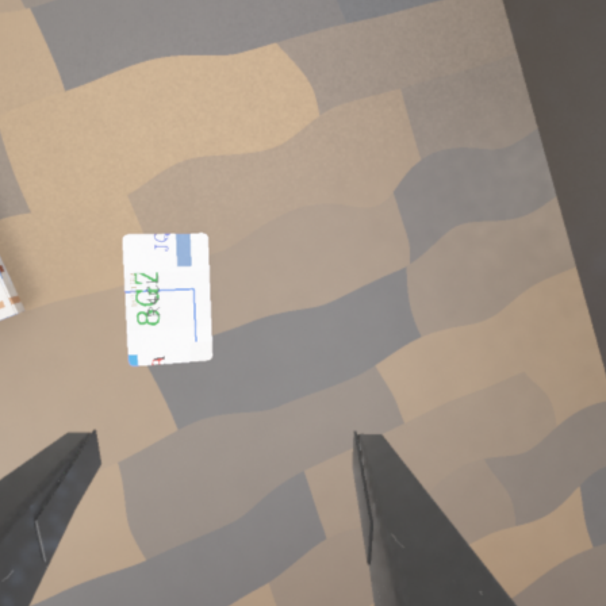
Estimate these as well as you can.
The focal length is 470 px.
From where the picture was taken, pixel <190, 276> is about 12.3 inches away.
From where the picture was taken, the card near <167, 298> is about 12.2 inches away.
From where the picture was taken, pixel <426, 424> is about 14.5 inches away.
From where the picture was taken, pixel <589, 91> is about 20.8 inches away.
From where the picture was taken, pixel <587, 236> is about 24.1 inches away.
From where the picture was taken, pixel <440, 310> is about 14.3 inches away.
